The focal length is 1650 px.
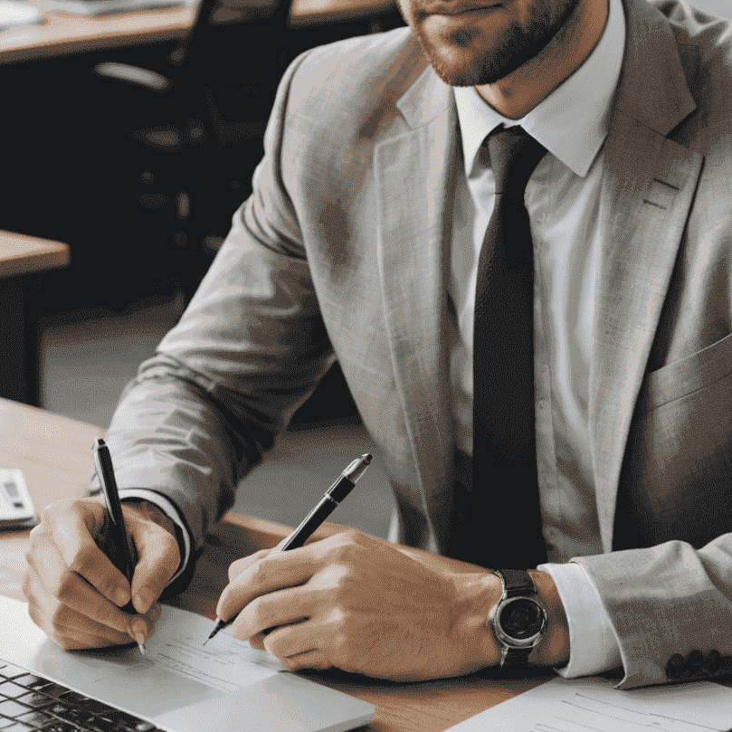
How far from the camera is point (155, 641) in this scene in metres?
1.20

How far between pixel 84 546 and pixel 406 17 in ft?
1.81

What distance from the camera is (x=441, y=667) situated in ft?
3.70

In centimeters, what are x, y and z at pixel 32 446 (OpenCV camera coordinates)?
(-33, 8, 163)

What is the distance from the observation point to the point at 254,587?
3.80ft

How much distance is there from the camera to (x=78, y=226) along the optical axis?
5373 mm

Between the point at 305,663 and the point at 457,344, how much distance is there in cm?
45

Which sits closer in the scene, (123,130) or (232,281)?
(232,281)

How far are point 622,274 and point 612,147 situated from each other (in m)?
0.11

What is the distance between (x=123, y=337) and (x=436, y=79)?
3359 millimetres

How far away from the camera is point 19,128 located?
16.9 feet

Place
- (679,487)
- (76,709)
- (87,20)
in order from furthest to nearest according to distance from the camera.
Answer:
(87,20)
(679,487)
(76,709)

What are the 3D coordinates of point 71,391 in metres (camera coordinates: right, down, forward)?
(-0.75, 0.06, 4.24)

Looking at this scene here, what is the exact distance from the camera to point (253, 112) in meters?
4.71

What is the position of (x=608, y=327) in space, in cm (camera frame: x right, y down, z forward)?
(20, -3, 138)

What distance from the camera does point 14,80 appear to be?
513cm

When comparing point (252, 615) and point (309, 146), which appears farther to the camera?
point (309, 146)

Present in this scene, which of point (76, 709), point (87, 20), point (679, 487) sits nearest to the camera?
point (76, 709)

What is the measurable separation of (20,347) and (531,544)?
1.22m

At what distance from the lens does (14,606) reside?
1.26 meters

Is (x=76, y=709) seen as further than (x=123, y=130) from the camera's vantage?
No

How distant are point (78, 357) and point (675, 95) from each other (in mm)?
3351

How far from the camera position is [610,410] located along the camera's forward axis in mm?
1377
